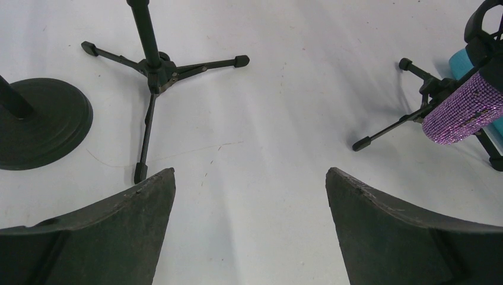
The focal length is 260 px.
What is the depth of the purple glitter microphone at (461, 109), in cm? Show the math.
Physical span ≈ 3.9 cm
Edge pixels: (449, 95), (479, 129)
Span in the image = √((479 - 449)² + (129 - 95)²) = 45 px
Distance from the camera = focal length × physical span / span in the image = 260 × 3.9 / 45 = 22.5 cm
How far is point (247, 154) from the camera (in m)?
0.288
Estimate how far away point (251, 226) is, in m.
0.249
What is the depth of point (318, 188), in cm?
27.8
